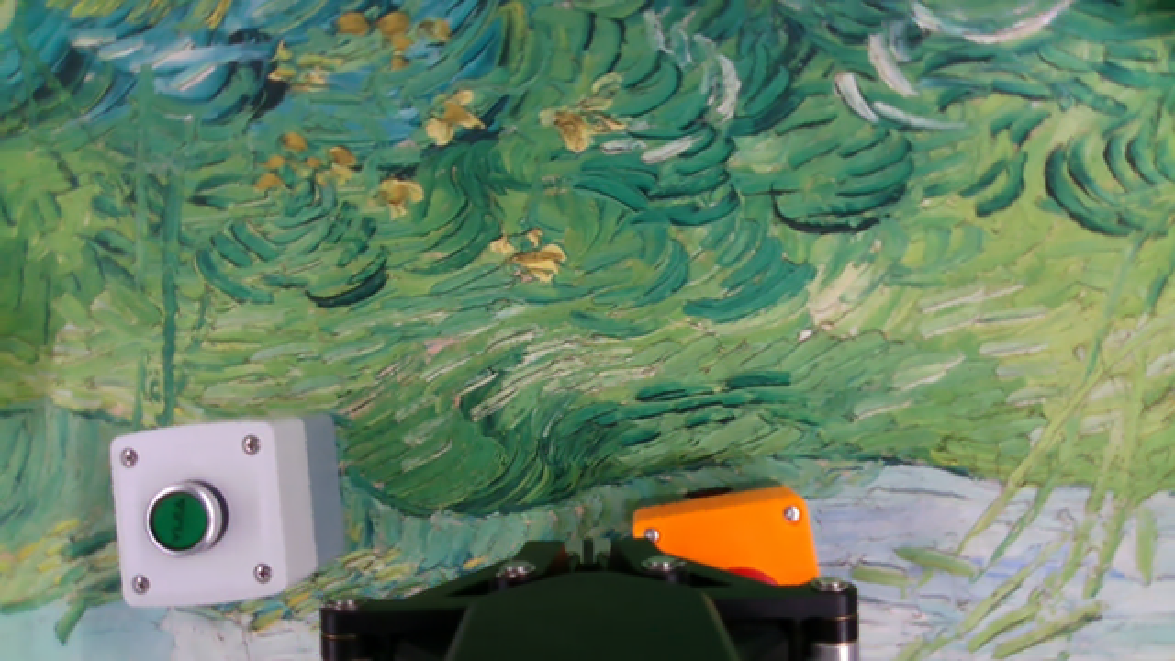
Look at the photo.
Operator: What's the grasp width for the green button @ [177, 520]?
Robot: Roughly 0.024 m.
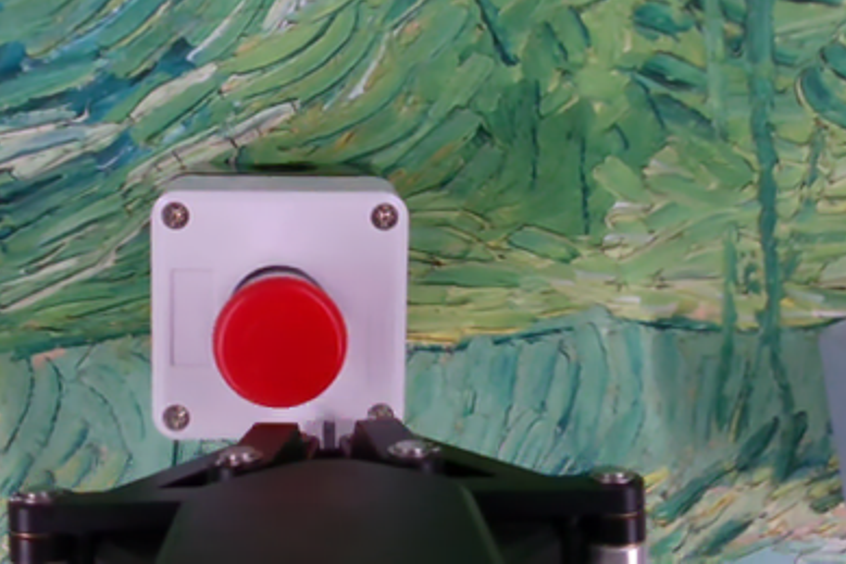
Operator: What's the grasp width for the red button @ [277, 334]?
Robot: Roughly 0.029 m.
